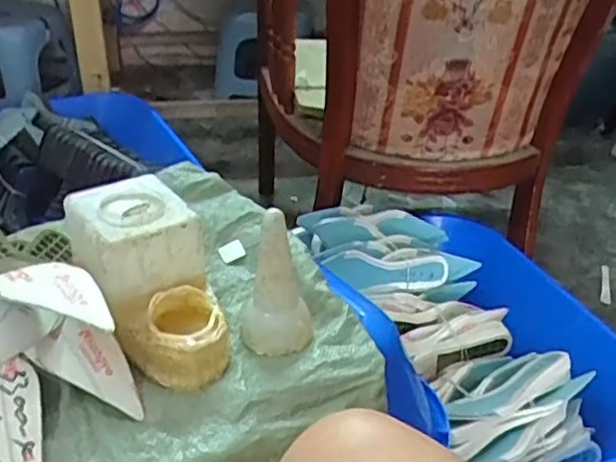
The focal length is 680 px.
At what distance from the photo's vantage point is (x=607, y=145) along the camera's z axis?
6.713ft

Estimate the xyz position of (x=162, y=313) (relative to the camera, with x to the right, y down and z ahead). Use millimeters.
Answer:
(-144, 82, 680)

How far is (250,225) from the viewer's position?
2.642ft

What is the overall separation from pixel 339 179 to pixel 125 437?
2.544 ft

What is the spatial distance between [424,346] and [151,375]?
528 mm

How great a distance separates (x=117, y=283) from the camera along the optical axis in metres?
0.64

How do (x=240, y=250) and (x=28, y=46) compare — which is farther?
(x=28, y=46)

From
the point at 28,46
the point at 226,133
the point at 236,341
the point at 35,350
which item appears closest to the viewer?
the point at 35,350

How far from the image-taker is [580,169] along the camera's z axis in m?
1.86

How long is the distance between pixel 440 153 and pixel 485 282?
23.5 centimetres

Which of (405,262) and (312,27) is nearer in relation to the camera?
(405,262)

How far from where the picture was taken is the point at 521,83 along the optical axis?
110.2 cm

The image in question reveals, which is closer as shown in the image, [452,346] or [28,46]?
[452,346]

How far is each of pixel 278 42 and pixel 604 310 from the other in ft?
2.78

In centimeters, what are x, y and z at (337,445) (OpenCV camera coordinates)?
(2.0, 14.9, 47.4)

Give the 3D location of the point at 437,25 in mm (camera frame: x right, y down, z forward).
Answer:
(184, -294, 981)

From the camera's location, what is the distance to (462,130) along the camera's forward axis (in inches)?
46.02

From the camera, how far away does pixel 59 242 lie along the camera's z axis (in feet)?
2.43

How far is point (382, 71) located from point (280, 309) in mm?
567

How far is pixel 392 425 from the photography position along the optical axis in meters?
0.50

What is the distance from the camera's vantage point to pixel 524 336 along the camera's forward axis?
3.493ft

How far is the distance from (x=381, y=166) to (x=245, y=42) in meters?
0.85

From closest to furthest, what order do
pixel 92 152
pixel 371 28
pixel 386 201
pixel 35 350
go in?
pixel 35 350
pixel 371 28
pixel 92 152
pixel 386 201
